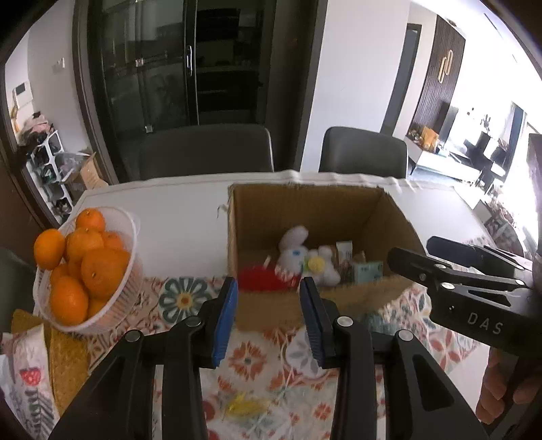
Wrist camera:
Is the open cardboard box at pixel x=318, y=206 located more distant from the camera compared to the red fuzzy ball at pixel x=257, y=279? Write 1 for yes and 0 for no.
1
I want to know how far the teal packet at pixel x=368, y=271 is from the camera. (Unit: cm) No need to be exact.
Looks like 28 cm.
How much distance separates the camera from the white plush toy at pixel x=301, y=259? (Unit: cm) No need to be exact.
30 cm, roughly.
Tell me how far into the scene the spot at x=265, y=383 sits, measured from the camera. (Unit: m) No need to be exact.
0.23 m from the camera.
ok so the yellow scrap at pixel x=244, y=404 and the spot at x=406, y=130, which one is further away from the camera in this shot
The spot at x=406, y=130, by depth.
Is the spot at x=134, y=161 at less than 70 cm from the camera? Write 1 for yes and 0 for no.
0
